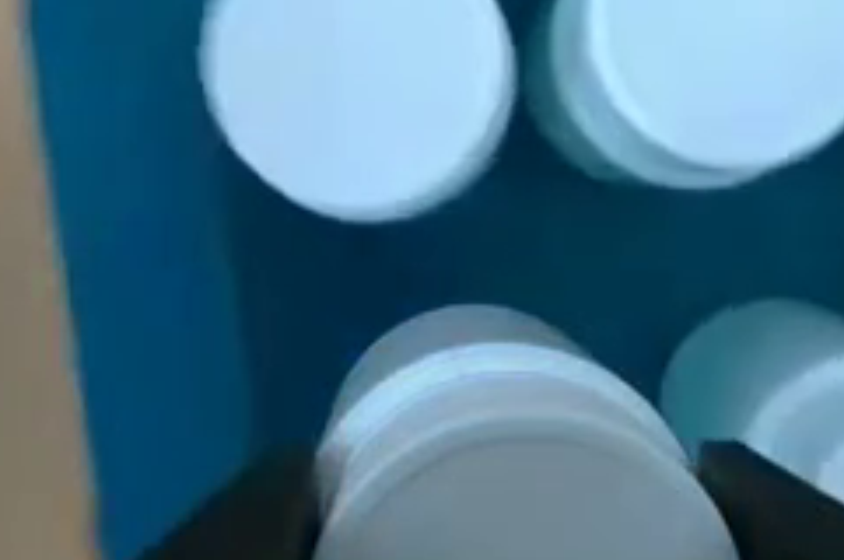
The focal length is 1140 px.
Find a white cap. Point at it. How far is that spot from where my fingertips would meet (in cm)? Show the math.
Where the fingertips would meet: at (510, 493), depth ≈ 11.0 cm
White cap: at (351, 26), depth ≈ 13.2 cm
Ahead = object depth − fingertip depth = 13.2 − 11.0 = 2.2 cm
Right of the fingertips ≈ -1.6 cm
Down from the fingertips ≈ -5.0 cm
Distance = √(ahead² + right² + down²) = √(2.2² + (-1.6)² + (-5.0)²) = 5.7 cm
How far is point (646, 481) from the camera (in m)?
0.09
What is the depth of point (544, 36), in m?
0.15
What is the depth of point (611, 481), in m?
0.09
